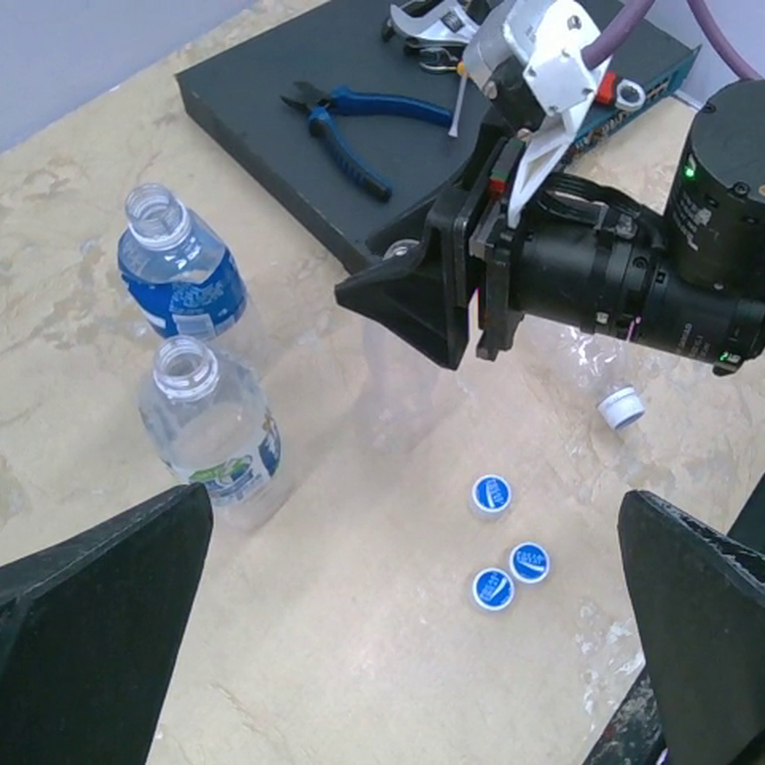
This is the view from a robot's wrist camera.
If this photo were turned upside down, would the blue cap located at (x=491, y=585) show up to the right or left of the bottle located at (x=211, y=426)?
left

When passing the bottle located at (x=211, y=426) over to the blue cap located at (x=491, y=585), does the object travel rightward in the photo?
yes

